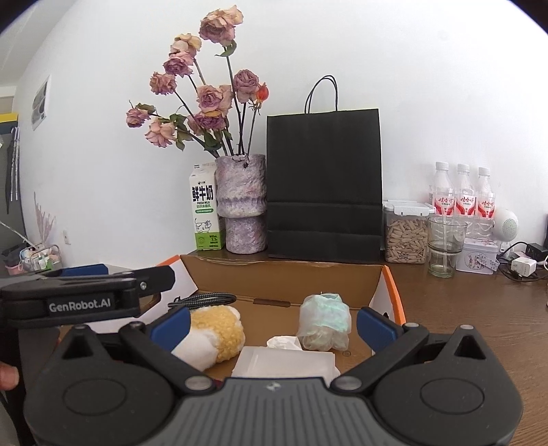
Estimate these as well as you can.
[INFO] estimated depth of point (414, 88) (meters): 0.461
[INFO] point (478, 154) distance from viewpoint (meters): 0.449
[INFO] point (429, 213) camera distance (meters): 0.449
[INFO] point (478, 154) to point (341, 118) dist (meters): 0.372
